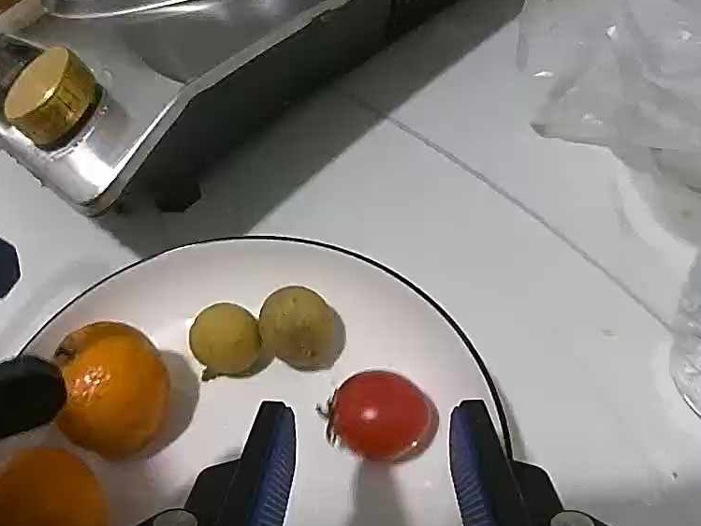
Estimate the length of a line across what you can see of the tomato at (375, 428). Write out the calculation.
Actual span ~ 2.8 cm
Edges: (359, 457), (407, 377)
Span in pixels = sqrt((407 - 359)**2 + (457 - 377)**2) = 93 px
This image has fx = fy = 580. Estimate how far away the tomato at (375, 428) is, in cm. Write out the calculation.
Depth = focal length * actual span / span in pixels = 580 * 2.8 / 93 = 17.5 cm
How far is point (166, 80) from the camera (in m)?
0.208
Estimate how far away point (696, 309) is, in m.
0.165
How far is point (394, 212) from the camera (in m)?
0.255
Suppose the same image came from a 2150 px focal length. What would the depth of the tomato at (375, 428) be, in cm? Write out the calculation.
Depth = focal length * actual span / span in pixels = 2150 * 2.8 / 93 = 64.7 cm
